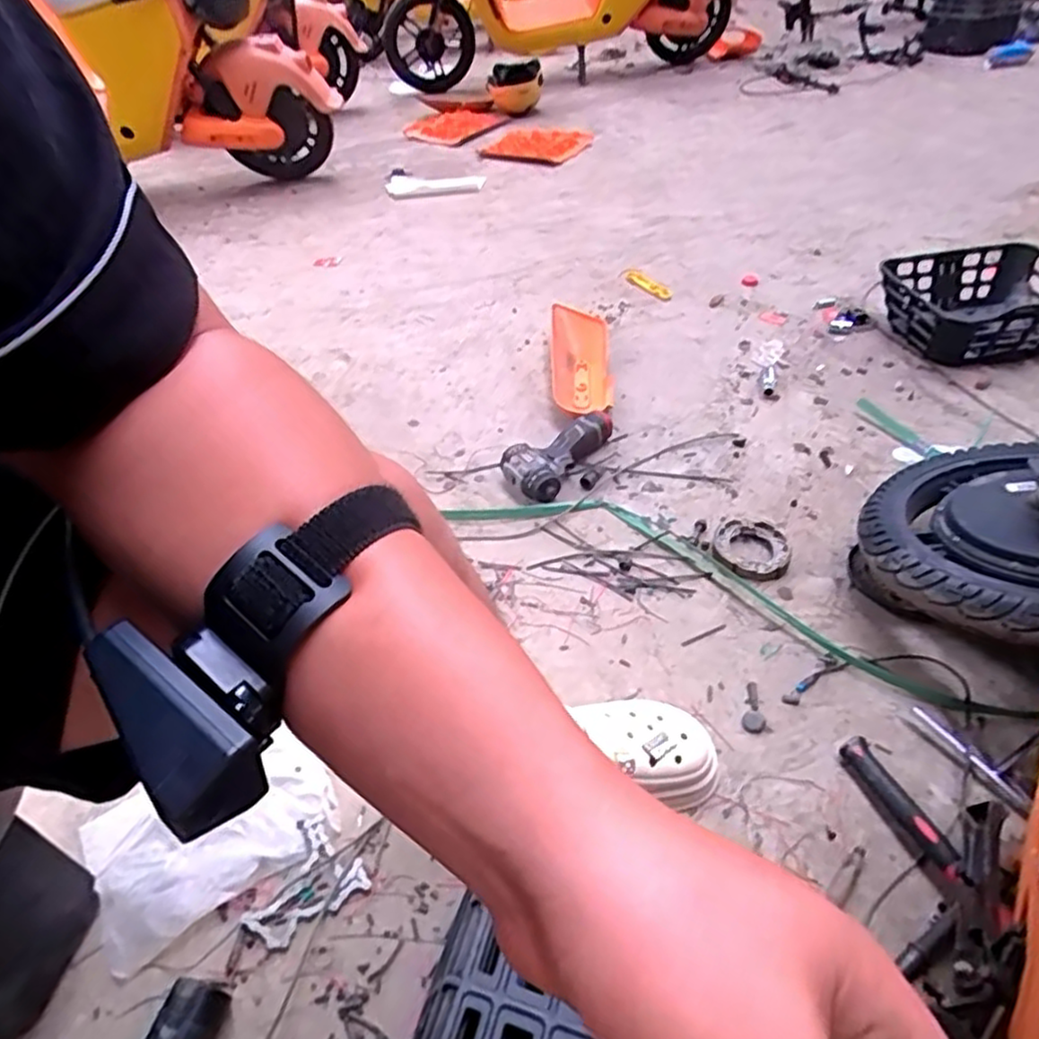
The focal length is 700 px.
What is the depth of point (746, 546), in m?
0.967
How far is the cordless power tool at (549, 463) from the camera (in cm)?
113.4
